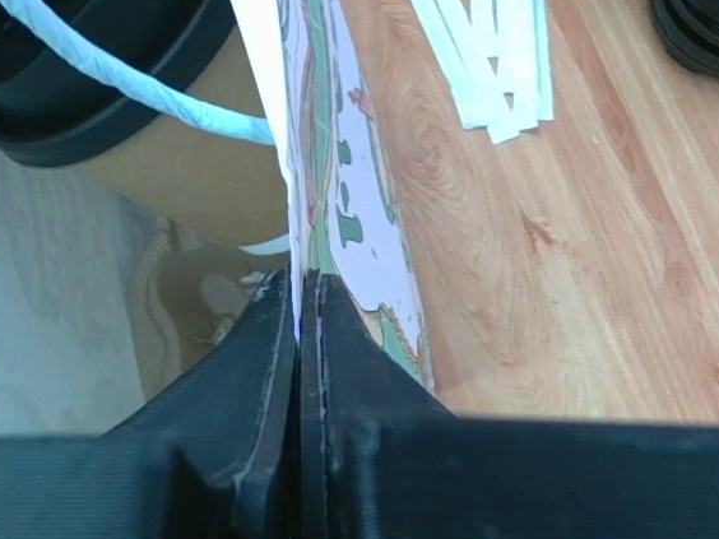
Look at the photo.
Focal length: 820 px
Query: Distance of the spot at 500,38 from camera < 70 centimeters? Yes or no?
Result: yes
Query: dist the spot at 692,190 to the spot at 500,38?
Result: 12.9 centimeters
Query: The spot at 570,8 nearer to the lens than the spot at 152,121? Yes or no?
Result: no
Query: how far away is the spot at 691,207 from the spot at 570,8
Result: 12.7 centimeters
Query: Checking: how far is the spot at 692,190 from my camera right now?
Result: 44.1 centimeters
